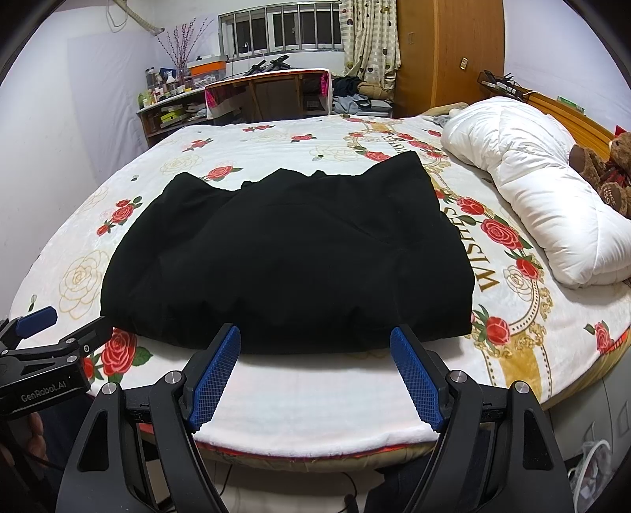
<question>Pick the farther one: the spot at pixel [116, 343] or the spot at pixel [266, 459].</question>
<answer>the spot at pixel [116, 343]</answer>
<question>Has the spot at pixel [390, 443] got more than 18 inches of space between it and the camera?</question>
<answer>no</answer>
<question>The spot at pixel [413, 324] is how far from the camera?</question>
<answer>9.3 inches</answer>
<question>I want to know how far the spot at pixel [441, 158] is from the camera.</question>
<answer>30.4 inches</answer>
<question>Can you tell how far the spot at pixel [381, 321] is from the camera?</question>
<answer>9.3 inches</answer>
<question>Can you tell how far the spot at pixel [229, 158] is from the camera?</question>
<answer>30.7 inches</answer>
